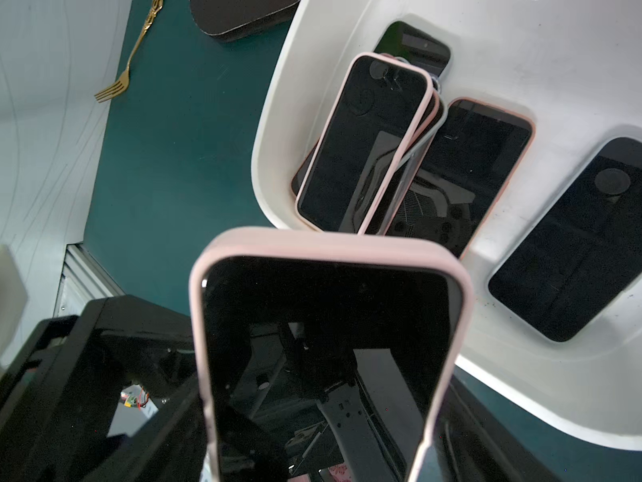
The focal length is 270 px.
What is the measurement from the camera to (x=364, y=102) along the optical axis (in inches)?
9.24

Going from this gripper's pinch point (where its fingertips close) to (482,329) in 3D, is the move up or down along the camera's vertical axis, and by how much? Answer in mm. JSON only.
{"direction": "down", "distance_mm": 22}

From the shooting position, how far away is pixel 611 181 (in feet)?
0.698

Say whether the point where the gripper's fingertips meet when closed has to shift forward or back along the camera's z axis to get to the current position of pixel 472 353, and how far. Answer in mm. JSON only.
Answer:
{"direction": "forward", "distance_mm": 107}

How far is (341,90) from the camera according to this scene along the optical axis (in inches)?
9.48

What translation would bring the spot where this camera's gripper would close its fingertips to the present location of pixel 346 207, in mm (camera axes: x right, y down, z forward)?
(26, -78, 154)

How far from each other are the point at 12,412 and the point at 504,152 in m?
0.320

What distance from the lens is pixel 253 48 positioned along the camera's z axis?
0.351 meters

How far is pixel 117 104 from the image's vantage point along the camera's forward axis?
0.488 meters

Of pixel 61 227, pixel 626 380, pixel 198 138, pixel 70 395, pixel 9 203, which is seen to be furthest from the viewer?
pixel 61 227

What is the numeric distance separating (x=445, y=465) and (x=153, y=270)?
0.511 metres

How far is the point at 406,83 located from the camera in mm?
219

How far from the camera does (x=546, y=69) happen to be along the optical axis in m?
0.228

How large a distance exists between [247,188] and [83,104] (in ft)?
1.248

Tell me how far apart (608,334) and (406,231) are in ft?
0.558

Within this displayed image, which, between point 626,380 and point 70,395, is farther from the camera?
point 626,380

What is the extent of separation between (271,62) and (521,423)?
0.453 meters

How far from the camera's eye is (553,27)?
0.735ft

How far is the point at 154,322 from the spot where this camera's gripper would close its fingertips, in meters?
0.071

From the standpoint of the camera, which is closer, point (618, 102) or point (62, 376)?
point (62, 376)

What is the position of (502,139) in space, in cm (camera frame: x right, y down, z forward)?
(15.7, -8.2, 23.6)

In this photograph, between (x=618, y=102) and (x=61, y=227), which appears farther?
(x=61, y=227)

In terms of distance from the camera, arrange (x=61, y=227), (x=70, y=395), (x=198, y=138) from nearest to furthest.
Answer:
(x=70, y=395) < (x=198, y=138) < (x=61, y=227)

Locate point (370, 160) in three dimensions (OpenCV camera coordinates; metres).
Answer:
(0.043, -0.066, 0.238)

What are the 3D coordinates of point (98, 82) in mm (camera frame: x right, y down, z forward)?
(-404, -266, 471)

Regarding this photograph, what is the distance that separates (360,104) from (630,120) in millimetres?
205

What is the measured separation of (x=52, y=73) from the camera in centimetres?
42.4
